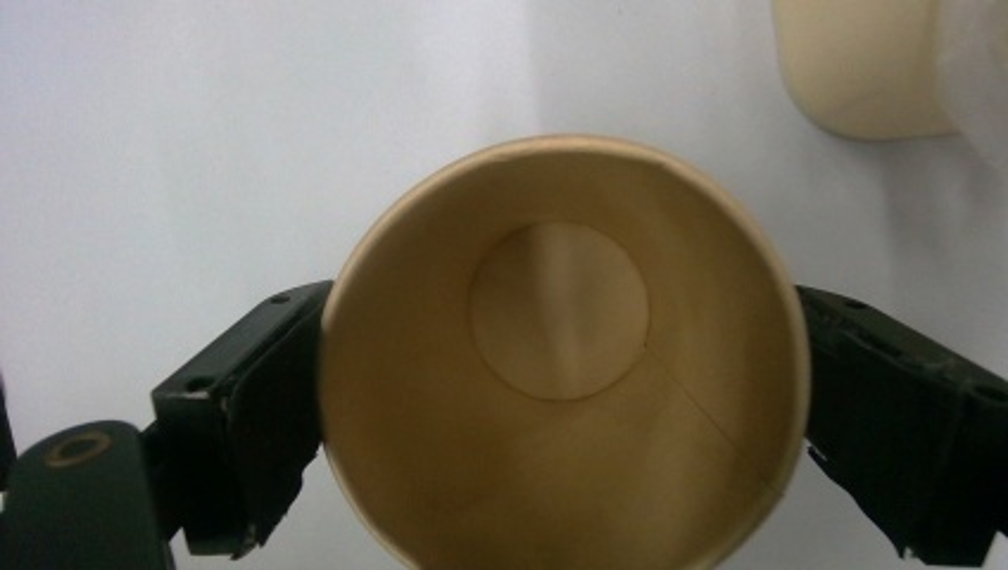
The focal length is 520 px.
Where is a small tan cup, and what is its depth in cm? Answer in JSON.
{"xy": [564, 381], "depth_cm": 15.4}
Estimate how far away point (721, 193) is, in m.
0.062
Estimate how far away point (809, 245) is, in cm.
14.7
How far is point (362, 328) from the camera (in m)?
0.079
